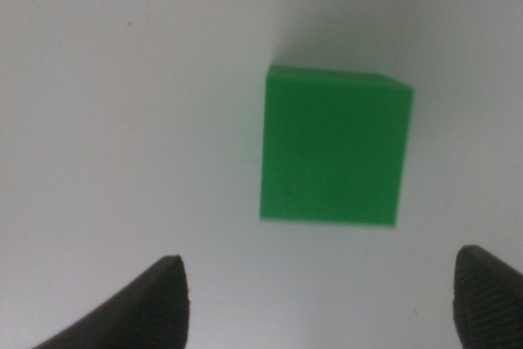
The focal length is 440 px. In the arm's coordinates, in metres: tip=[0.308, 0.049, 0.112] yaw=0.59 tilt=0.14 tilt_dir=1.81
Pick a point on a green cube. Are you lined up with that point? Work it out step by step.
Green cube: at (336, 111)
Where the gripper would land: (319, 234)
Gap right in the picture ~ 0.008 m
Gap up in the picture ~ 0.042 m
Picture right, in the arm's axes = (cos(yaw), sin(yaw)) = (cos(0.59), sin(0.59)) = (0.831, 0.556)
Picture up, in the arm's axes = (-sin(yaw), cos(yaw)) = (-0.556, 0.831)
Move = gap right * picture right + gap up * picture up = 0.008 * (0.831, 0.556) + 0.042 * (-0.556, 0.831) = (-0.017, 0.039) m
New position = tip + move = (0.308, 0.049) + (-0.017, 0.039) = (0.291, 0.088) m
Length of the move = sqrt((-0.017)**2 + 0.039**2) = 0.043 m
Lined up (within 0.02 m)? 0.043 >= 0.02, so no
